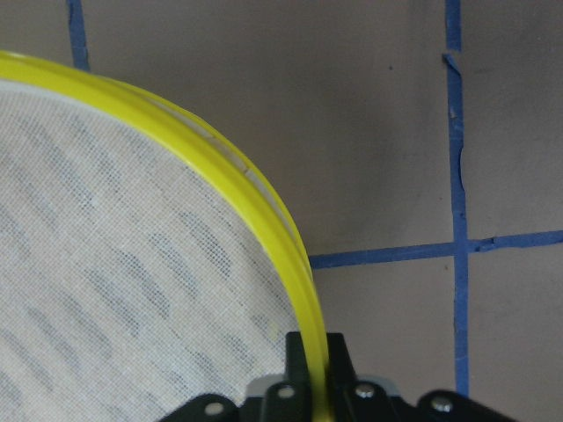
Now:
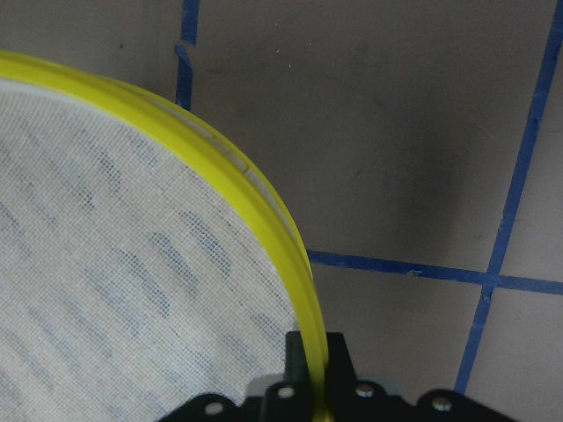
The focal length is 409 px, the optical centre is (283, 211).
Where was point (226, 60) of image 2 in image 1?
[492, 57]
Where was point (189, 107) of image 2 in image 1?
[462, 111]
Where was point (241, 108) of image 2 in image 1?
[512, 100]
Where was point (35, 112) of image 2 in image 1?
moved
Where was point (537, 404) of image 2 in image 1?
out of view
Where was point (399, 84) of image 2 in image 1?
out of view
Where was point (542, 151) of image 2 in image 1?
out of view
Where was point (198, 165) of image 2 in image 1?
moved
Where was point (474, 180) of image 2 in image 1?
out of view
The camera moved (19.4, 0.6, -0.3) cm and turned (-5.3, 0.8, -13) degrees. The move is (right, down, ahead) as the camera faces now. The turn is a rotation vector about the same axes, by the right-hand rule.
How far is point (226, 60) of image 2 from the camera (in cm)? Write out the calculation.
Match in image 1: (492, 57)
Lens distortion: small
Without the rotation = (492, 57) rotated by (5.3, -0.8, 13) degrees = (526, 67)
Disparity in x = 526 - 226 = 300 px
Pixels from centre = 526 - 283 = 243 px
Depth = (focal length * move right - pixels from centre * move ahead) / disparity = (409 * 19.4 - 243 * (-0.3)) / 300 = (7934.6 - (-72.9)) / 300 = 8007.5 / 300 = 26.7 cm
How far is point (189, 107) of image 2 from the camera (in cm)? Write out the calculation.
Match in image 1: (462, 111)
Lens distortion: small
Without the rotation = (462, 111) rotated by (5.3, -0.8, 13) degrees = (482, 114)
Disparity in x = 482 - 189 = 293 px
Pixels from centre = 482 - 283 = 199 px
Depth = (focal length * move right - pixels from centre * move ahead) / disparity = (409 * 19.4 - 199 * (-0.3)) / 293 = (7934.6 - (-59.7)) / 293 = 7994.3 / 293 = 27.3 cm
